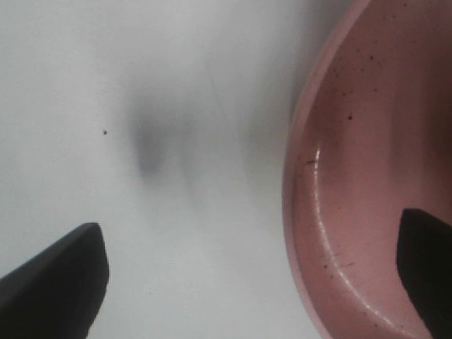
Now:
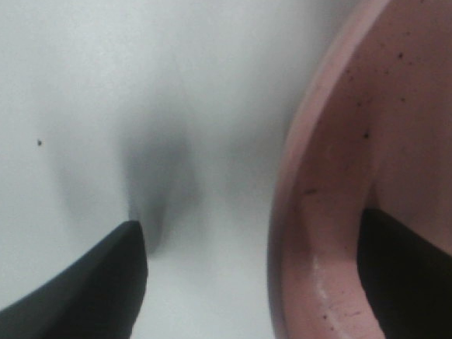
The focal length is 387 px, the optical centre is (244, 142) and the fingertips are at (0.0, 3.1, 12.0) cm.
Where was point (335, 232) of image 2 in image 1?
[331, 194]
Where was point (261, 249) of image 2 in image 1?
[277, 208]
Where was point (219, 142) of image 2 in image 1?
[242, 132]
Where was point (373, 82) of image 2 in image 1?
[353, 78]
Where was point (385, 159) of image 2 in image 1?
[366, 135]
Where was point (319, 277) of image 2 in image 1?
[321, 233]
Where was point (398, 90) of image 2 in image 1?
[371, 83]
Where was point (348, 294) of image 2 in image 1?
[343, 247]
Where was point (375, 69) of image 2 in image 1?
[354, 68]
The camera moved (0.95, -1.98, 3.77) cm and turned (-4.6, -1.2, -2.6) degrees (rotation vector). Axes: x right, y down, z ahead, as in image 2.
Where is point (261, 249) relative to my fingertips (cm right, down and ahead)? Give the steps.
Same point in image 1: (277, 208)
Lens distortion: small
Corrected for the turn = (277, 208) rotated by (4.6, 1.2, 2.6) degrees = (282, 178)
Parallax in y = 178 - 249 = -71 px
Pixels from centre = 178 - 142 = 36 px
Depth = (focal length · move down - pixels from centre · move ahead) / parallax = (387 · (-1.98) - 36 · 3.77) / (-71) = (-766.26 - 135.72) / (-71) = -901.98 / (-71) = 12.7 cm
Right of the camera = (x - centre x) · depth / focal length = (261 - 244) · 12.7 / 387 = 0.6 cm
Down from the camera = (y - centre y) · depth / focal length = (249 - 142) · 12.7 / 387 = 3.5 cm
Offset = (right, down, depth) - fingertips = (0.6, 3.5, 12.7) - (0.0, 3.1, 12.0) = (0.6, 0.4, 0.7) cm
Is that point where the fingertips would close? yes
